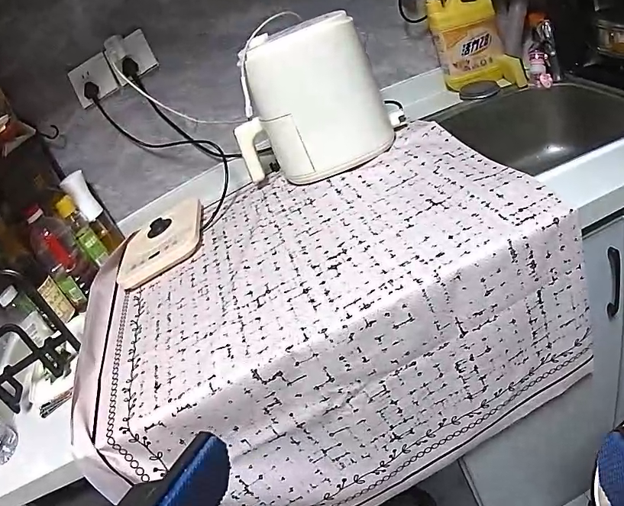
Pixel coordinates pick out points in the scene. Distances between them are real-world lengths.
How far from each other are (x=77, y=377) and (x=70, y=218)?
370mm

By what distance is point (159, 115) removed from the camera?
900 mm

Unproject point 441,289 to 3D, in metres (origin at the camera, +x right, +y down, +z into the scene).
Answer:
(0.137, 0.038, 0.484)

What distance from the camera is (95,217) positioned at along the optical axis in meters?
0.892

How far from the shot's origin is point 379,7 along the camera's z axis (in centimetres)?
87.6

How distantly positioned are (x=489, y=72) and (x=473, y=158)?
0.354m

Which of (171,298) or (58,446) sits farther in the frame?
(171,298)

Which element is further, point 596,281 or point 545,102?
point 545,102

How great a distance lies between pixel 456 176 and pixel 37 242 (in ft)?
2.370

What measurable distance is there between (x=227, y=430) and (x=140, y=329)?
23.8cm

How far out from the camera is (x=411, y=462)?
59.1 cm

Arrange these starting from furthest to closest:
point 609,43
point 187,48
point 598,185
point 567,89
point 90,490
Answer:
point 187,48, point 567,89, point 609,43, point 90,490, point 598,185

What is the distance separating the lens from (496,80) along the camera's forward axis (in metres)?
0.906

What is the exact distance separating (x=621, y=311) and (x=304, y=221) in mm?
506

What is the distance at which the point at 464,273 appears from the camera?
480 millimetres

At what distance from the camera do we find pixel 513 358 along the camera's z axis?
0.550m

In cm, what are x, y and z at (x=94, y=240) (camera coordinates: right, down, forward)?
(-43.9, -3.4, 87.1)

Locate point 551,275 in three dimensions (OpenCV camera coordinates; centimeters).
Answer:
(28.3, 2.4, 50.6)

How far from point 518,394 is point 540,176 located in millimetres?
304

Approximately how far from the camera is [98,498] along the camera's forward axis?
540mm

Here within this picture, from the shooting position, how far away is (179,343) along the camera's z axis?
0.588 meters

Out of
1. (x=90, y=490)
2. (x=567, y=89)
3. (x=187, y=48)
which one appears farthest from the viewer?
(x=187, y=48)

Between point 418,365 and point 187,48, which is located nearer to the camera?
point 418,365
